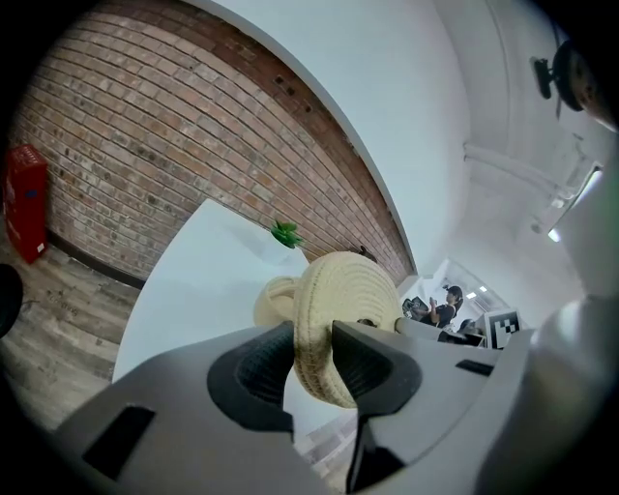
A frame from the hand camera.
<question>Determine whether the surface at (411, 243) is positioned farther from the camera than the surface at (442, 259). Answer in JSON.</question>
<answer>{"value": false}</answer>
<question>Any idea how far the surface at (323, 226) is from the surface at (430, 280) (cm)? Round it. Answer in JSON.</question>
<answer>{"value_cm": 295}</answer>
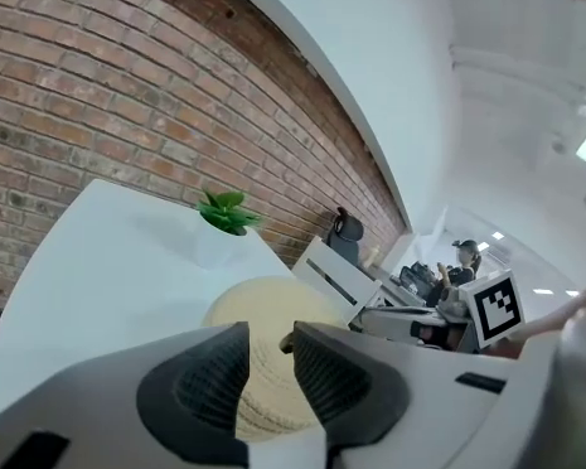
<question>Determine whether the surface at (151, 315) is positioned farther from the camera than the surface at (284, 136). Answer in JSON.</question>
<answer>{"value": false}</answer>
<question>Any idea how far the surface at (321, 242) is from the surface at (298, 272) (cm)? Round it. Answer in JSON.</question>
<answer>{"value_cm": 19}</answer>
